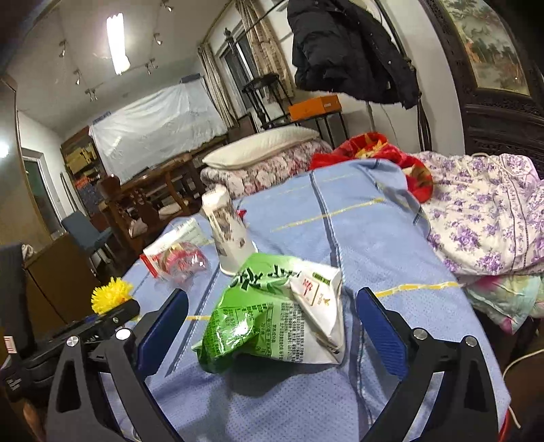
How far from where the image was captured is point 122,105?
6.915 ft

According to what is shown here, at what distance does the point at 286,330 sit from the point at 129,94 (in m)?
3.685

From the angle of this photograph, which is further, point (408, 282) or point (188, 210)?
point (188, 210)

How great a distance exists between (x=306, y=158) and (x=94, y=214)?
2971mm

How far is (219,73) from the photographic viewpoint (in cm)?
228.2

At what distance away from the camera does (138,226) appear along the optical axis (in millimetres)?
990

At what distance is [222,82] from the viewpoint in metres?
2.352

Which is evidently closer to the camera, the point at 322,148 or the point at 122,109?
the point at 322,148

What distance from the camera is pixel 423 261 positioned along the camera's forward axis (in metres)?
0.140

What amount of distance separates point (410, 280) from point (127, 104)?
363.9cm

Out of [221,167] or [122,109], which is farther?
[122,109]

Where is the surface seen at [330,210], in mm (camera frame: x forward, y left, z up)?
(277, -77, 29)

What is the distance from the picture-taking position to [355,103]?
4.041 feet

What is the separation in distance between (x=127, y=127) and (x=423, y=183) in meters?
3.382

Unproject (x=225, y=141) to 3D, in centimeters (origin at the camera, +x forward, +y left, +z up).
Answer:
(306.4, 77.0, 144.7)

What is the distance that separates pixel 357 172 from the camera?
0.381 m

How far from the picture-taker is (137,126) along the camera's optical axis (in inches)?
90.30

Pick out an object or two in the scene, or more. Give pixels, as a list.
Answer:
- purple floral quilt (489, 211)
